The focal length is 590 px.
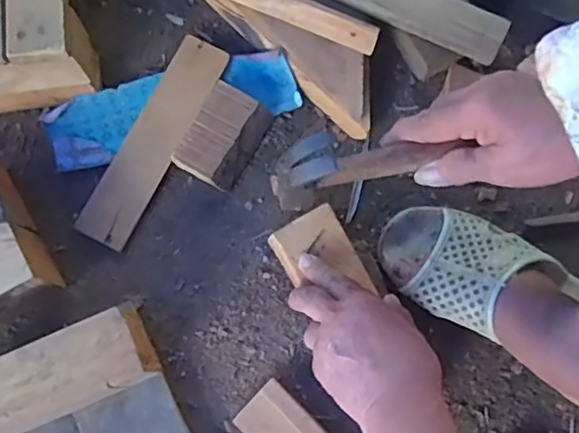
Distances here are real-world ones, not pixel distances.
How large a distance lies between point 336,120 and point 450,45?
0.120 metres

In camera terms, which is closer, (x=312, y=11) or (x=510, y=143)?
(x=510, y=143)

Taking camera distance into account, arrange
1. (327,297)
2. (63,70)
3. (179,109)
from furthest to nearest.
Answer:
(179,109)
(63,70)
(327,297)

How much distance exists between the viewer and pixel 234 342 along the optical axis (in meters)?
0.511

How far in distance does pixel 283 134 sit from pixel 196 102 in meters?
0.086

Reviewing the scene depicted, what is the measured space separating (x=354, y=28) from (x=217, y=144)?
6.24 inches

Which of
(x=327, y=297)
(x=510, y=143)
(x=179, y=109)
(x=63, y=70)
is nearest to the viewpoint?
(x=510, y=143)

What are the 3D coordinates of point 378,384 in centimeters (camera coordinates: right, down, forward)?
(5.6, 10.6, 36.9)

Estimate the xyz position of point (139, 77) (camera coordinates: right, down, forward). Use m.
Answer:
(-0.141, -0.131, 0.551)

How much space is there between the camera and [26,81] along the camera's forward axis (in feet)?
1.641

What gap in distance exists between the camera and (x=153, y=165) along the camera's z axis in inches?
20.82

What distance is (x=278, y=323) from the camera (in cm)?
51.5

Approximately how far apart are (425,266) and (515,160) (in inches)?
6.56

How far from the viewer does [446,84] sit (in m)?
0.561

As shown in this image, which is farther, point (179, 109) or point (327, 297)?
point (179, 109)

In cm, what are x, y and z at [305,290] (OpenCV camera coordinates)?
(1.2, 5.6, 44.4)

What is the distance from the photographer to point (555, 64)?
0.296 meters

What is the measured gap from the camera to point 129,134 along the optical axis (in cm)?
52.4

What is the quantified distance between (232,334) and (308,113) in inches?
8.46

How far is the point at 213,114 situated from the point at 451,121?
0.767 feet

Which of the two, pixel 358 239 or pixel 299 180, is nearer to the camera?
pixel 299 180

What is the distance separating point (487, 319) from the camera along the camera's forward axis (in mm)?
463

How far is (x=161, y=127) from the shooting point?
0.531 meters
